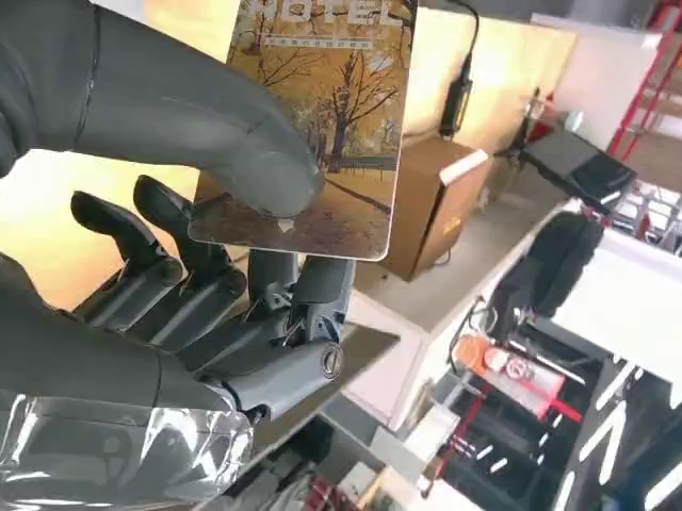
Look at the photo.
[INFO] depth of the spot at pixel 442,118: 90 centimetres
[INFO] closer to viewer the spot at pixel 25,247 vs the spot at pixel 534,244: the spot at pixel 25,247
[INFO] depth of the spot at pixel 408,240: 83 centimetres
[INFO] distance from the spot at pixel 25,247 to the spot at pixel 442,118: 75 centimetres
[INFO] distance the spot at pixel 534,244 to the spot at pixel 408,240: 34 centimetres
